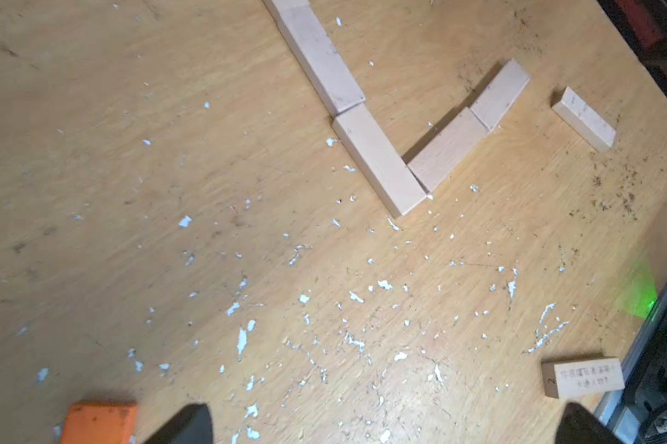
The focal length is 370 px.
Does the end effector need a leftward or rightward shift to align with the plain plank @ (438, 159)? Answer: Right.
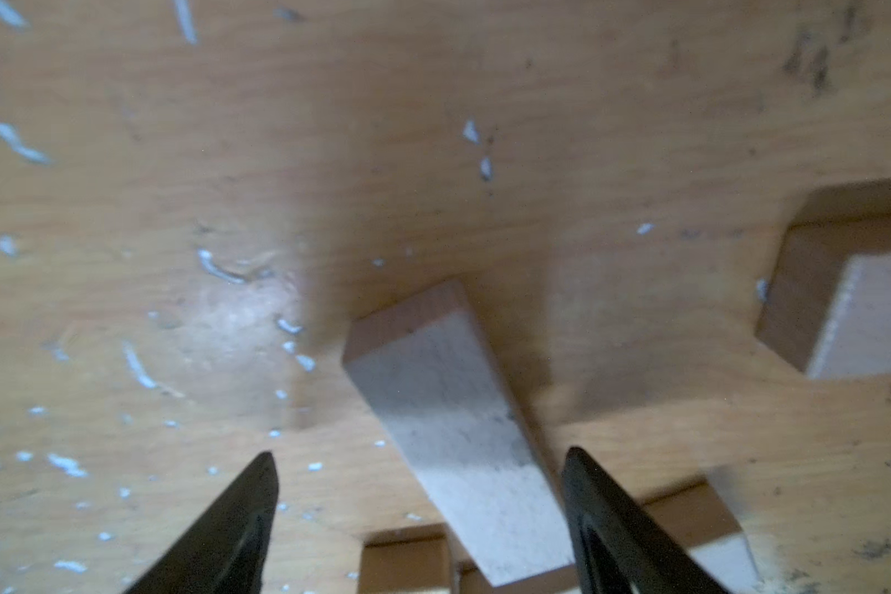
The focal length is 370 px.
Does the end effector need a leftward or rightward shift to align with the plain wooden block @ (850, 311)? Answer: Right.
